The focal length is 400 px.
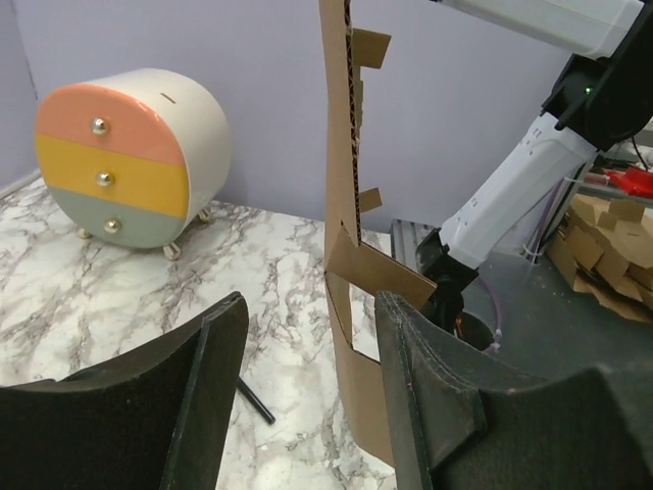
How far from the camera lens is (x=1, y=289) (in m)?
0.533

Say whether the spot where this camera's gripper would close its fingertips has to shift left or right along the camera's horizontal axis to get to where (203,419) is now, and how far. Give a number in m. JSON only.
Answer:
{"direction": "left", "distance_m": 0.023}

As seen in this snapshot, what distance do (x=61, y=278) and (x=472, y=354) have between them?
0.637m

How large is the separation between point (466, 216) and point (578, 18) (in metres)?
0.225

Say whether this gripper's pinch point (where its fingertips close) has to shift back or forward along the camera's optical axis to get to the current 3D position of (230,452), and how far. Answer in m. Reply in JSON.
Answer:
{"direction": "forward", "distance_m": 0.261}

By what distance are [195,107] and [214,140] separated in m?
0.054

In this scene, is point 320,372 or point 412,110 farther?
point 412,110

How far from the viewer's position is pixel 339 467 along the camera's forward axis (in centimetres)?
41.8

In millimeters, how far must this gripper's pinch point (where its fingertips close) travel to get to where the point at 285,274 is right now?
521

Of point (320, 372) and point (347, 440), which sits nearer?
point (347, 440)

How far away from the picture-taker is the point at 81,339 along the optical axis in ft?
1.609

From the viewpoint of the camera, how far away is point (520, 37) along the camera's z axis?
0.640m

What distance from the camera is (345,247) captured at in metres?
0.161

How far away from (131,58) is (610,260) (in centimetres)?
94.6

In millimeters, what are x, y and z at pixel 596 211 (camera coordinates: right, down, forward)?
(648, -94, 964)

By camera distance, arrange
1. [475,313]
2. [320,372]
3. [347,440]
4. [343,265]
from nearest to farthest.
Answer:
[343,265] → [347,440] → [320,372] → [475,313]

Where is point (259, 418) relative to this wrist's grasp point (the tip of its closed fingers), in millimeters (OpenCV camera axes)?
(-72, 169, 298)

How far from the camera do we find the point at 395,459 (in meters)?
0.112

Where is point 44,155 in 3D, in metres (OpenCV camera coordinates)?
(-0.404, -0.134, 0.559)

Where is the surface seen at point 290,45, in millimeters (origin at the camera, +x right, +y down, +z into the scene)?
(-69, -352, 683)

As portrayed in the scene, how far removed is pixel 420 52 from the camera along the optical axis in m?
0.669

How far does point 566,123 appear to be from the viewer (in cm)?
40.4

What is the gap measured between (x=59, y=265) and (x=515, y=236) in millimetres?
829

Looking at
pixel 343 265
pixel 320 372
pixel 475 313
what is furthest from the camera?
pixel 475 313

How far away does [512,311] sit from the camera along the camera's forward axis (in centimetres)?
67.9

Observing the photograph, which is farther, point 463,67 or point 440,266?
point 463,67

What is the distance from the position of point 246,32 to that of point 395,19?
0.825 ft
